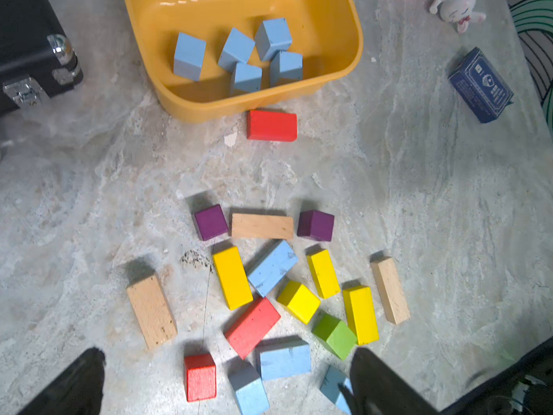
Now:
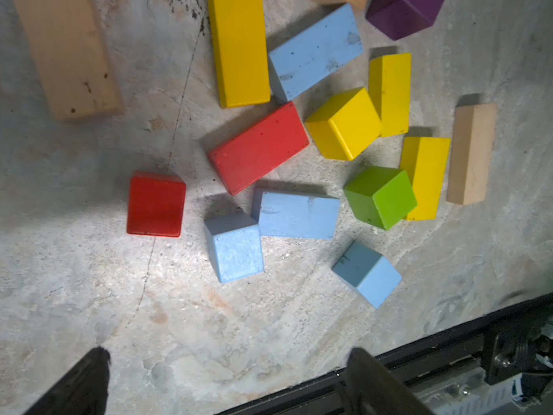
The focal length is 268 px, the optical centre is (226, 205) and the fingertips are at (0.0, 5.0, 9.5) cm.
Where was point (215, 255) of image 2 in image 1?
[238, 402]
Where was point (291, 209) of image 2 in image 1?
[279, 359]
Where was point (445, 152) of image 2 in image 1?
[370, 293]
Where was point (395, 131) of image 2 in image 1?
[332, 293]
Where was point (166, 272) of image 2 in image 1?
out of view
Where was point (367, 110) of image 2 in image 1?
[307, 294]
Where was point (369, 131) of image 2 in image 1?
[314, 303]
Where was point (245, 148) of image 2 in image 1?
[244, 328]
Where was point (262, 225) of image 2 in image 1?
[263, 374]
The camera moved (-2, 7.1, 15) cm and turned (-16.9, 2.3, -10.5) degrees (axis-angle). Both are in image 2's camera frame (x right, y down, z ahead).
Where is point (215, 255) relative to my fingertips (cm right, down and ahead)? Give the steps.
In image 1: (238, 402)
Lens distortion: small, but non-square pixels can throw off triangulation
Depth ≈ 16.1 cm
Right of the camera ≈ -0.7 cm
Down from the camera ≈ 2.8 cm
From the fingertips = (right, down, depth) - fingertips = (-0.7, 2.8, 16.1) - (0.0, 5.0, 9.5) = (-0.7, -2.2, 6.6) cm
Between the fingers? no
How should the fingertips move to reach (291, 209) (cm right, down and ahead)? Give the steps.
In image 1: (279, 359)
Lens distortion: small, but non-square pixels can throw off triangulation
Depth ≈ 18.3 cm
Right of the camera = (x - centre x) * depth / focal length = (291 - 226) * 18.3 / 268 = 4.4 cm
Down from the camera = (y - centre y) * depth / focal length = (209 - 205) * 18.3 / 268 = 0.3 cm
From the fingertips = (right, down, depth) - fingertips = (4.4, 0.3, 18.3) - (0.0, 5.0, 9.5) = (4.4, -4.7, 8.8) cm
Between the fingers? no
